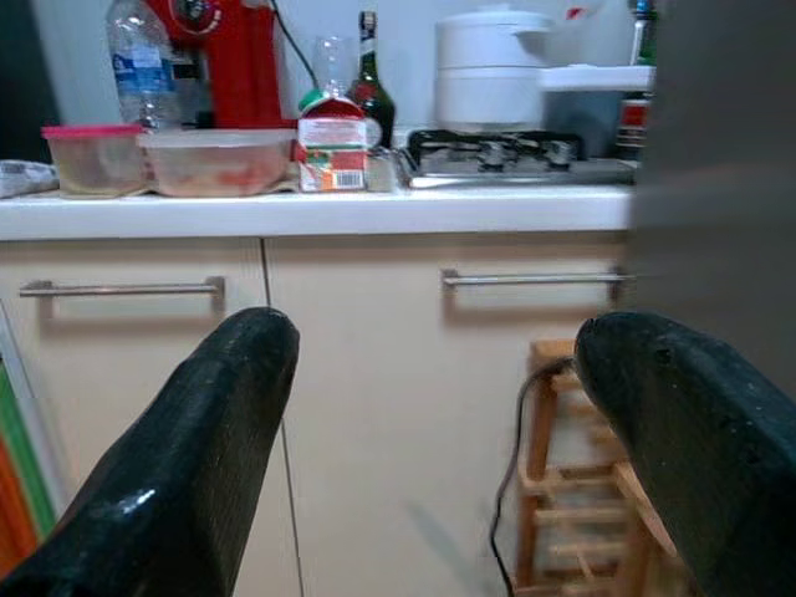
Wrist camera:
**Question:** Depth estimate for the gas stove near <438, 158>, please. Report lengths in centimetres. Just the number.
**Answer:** 63.5

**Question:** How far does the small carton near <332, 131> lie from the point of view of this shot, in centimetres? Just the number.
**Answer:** 50.8

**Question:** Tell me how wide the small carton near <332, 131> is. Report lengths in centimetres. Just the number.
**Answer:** 6.9

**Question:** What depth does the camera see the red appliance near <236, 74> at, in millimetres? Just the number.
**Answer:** 735

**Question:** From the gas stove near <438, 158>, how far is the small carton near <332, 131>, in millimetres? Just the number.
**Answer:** 173

